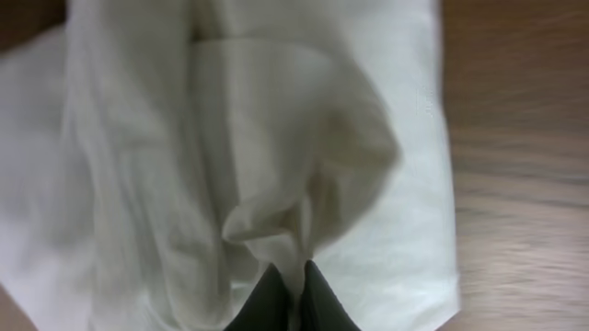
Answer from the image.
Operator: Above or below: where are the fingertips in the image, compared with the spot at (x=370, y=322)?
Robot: Above
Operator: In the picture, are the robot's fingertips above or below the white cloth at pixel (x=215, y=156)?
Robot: Below
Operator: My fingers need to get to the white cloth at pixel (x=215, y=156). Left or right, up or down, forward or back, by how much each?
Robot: Left 3.6 centimetres, up 1.7 centimetres and forward 5.6 centimetres
